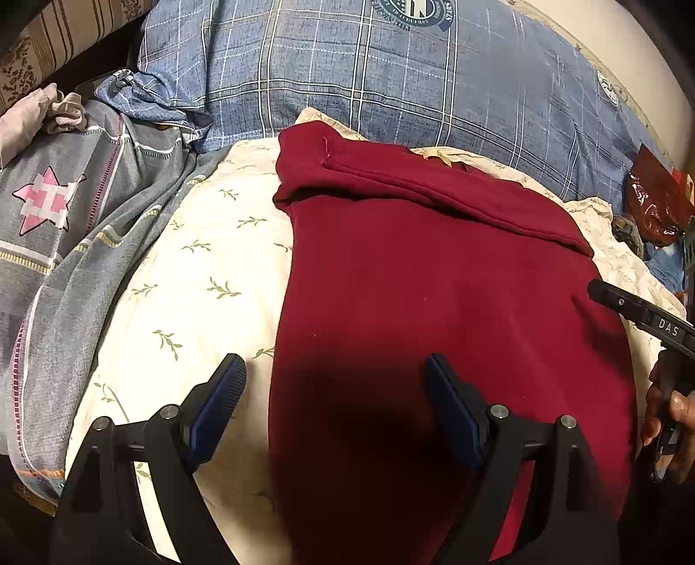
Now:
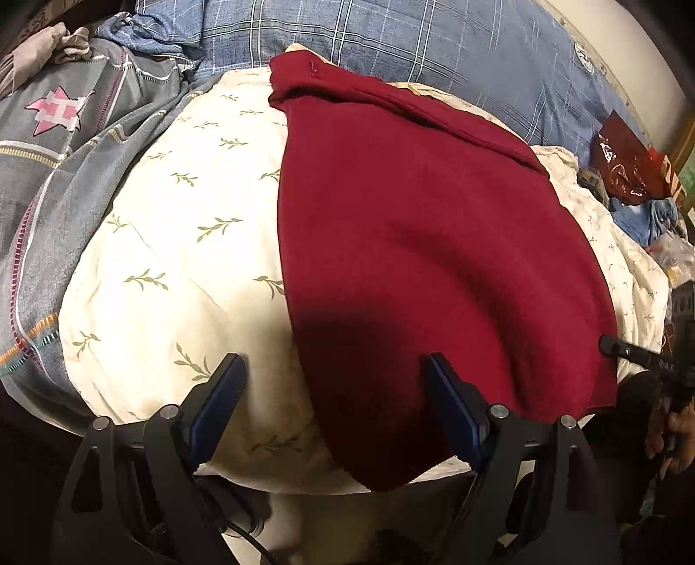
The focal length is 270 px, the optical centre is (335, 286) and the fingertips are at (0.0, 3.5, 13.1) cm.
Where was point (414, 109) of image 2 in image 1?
[447, 199]
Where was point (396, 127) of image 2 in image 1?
[425, 223]
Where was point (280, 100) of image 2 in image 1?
[286, 201]
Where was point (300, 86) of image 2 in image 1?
[308, 185]
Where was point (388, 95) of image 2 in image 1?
[416, 183]
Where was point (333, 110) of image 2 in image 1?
[350, 211]
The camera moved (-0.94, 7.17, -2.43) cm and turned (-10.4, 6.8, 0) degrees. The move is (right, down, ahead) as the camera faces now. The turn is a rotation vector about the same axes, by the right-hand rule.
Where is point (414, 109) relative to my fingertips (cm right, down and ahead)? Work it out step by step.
Same point in image 1: (447, 199)
Lens distortion: too large to triangulate
Estimated depth ≈ 22.7 cm
Right of the camera ≈ 8.2 cm
Down from the camera ≈ -18.3 cm
Offset = (right, down, depth) - fingertips = (8.2, -18.3, 22.7) - (0.0, 3.5, 13.1) = (8.2, -21.8, 9.6) cm
If I closed now, would that point be between the fingertips? no
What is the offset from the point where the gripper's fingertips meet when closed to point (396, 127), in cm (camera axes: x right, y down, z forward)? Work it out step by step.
Same point in image 1: (425, 223)
Lens distortion: too large to triangulate
Estimated depth ≈ 20.6 cm
Right of the camera ≈ 5.5 cm
Down from the camera ≈ -14.1 cm
Offset = (right, down, depth) - fingertips = (5.5, -14.1, 20.6) - (0.0, 3.5, 13.1) = (5.5, -17.6, 7.5) cm
If I closed now, would that point be between the fingertips? no
